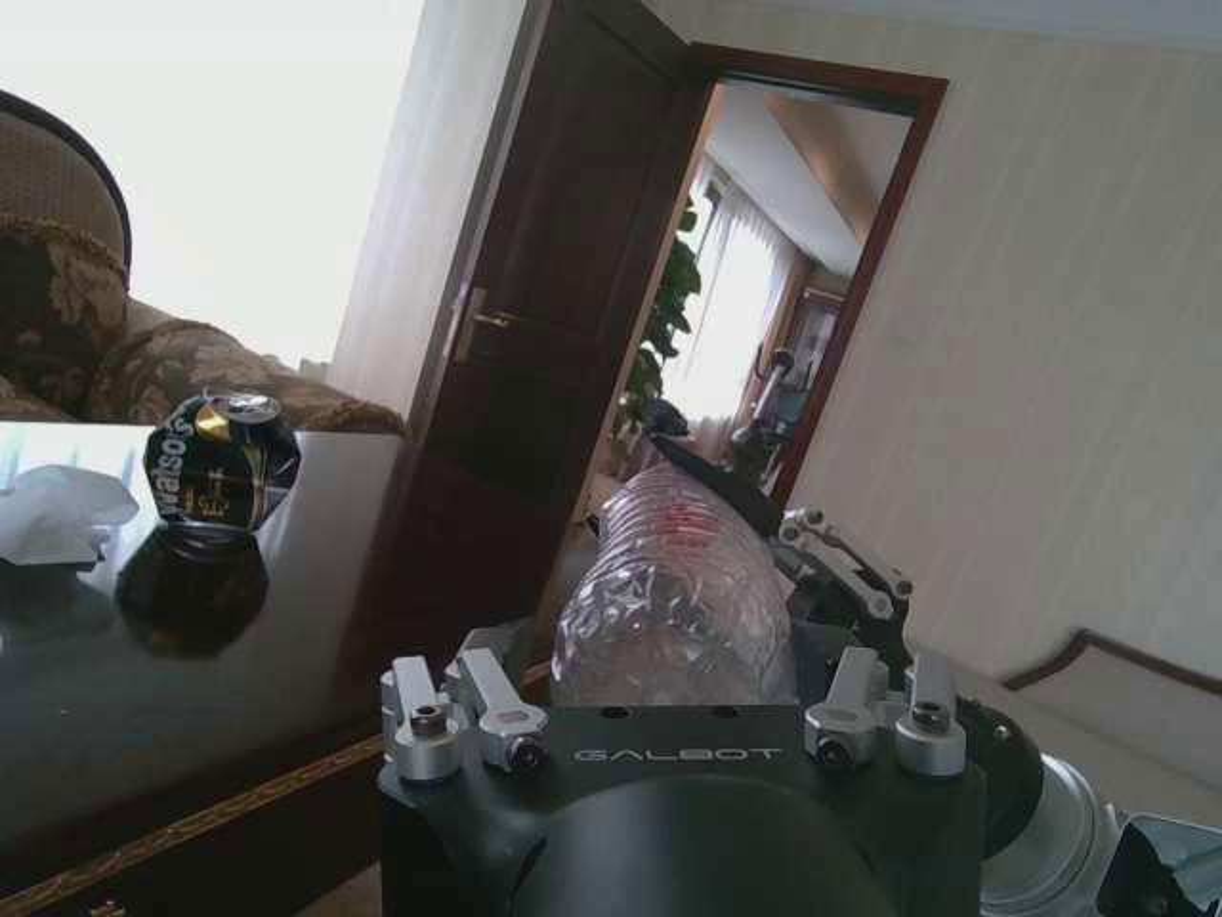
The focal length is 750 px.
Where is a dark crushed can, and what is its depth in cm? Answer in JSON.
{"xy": [222, 459], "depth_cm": 53.1}
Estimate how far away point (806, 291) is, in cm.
489.9
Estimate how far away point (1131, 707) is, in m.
2.10
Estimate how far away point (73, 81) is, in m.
2.07
